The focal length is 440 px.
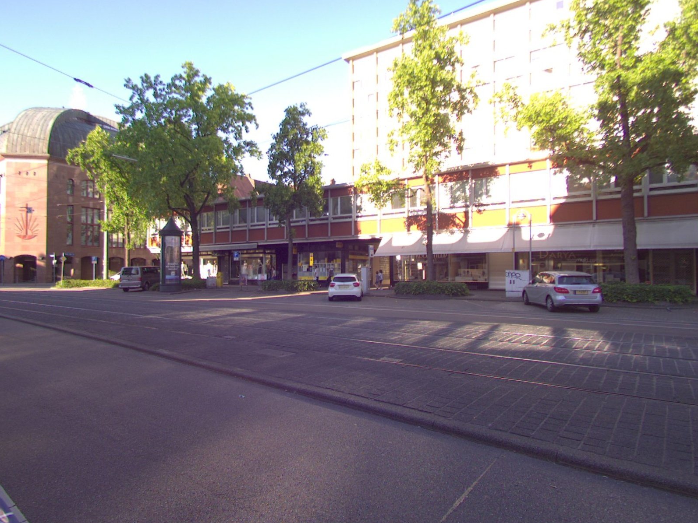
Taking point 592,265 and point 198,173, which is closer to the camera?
point 592,265

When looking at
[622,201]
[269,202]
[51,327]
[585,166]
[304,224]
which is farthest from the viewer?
[304,224]

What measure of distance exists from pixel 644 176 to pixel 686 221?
12.0ft

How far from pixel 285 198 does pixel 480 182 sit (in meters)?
12.6

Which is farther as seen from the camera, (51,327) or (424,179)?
(424,179)

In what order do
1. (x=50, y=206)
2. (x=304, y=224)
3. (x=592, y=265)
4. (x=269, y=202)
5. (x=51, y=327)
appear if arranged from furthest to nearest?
(x=50, y=206) > (x=304, y=224) > (x=269, y=202) > (x=592, y=265) > (x=51, y=327)

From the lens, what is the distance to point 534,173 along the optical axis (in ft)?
88.1

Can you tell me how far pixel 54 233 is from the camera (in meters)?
54.8

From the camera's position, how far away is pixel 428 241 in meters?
26.0

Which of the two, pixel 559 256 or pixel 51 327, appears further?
pixel 559 256

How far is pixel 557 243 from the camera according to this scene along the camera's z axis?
25247 millimetres

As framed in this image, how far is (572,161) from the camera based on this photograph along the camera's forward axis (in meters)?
21.2

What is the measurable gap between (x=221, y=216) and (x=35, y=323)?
102ft

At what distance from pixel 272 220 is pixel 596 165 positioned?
24.4 metres

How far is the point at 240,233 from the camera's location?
39840 millimetres

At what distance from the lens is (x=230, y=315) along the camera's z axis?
13518 mm

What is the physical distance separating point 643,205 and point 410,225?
1304 cm

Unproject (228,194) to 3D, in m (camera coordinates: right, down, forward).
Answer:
(-10.06, -5.48, 35.94)

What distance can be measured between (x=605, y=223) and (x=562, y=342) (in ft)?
63.8

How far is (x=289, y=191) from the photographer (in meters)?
28.9

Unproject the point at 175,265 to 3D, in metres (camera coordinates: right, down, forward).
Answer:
(-12.65, 0.30, 30.86)

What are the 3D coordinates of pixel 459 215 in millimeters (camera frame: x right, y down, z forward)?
(7161, -2904, 29147)

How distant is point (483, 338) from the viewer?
8.97m
